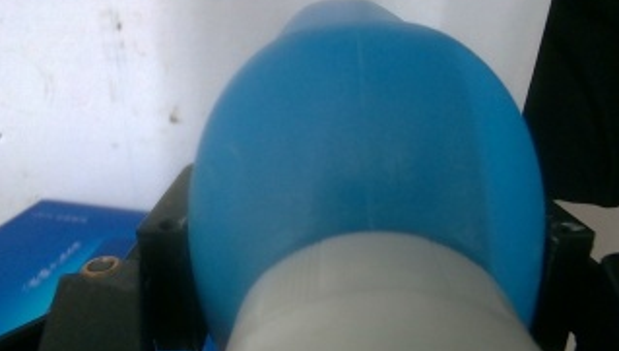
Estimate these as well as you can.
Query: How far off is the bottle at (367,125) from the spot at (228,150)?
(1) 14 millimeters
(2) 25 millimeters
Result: (2)
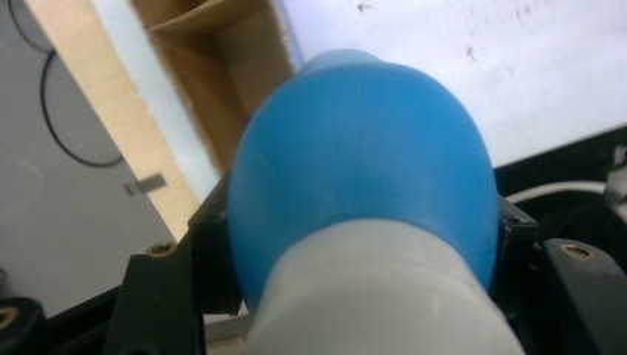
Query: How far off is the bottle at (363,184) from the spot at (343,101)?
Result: 20 millimeters
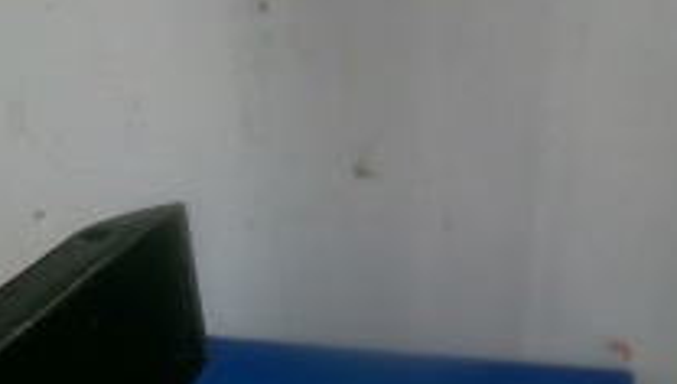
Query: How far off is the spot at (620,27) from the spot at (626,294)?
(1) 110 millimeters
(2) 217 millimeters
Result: (1)
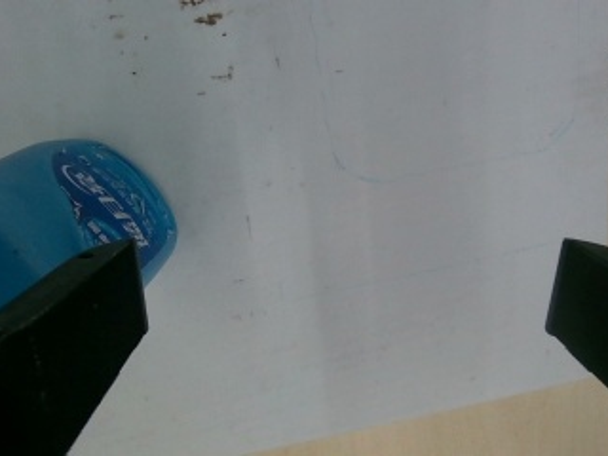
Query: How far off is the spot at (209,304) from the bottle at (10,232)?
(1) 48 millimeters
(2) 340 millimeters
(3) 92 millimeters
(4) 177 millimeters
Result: (4)
